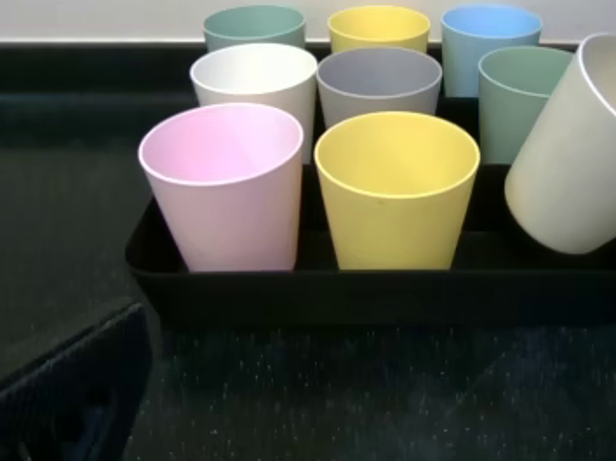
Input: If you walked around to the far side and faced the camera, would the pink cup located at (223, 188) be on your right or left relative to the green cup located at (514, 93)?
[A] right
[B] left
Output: [A]
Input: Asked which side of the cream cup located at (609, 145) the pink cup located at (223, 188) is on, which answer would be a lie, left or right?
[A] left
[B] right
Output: [B]
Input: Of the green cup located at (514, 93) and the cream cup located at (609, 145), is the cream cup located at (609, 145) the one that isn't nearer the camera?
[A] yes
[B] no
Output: [B]
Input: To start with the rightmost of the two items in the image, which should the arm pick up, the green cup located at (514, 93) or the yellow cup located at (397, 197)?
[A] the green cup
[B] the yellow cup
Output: [A]
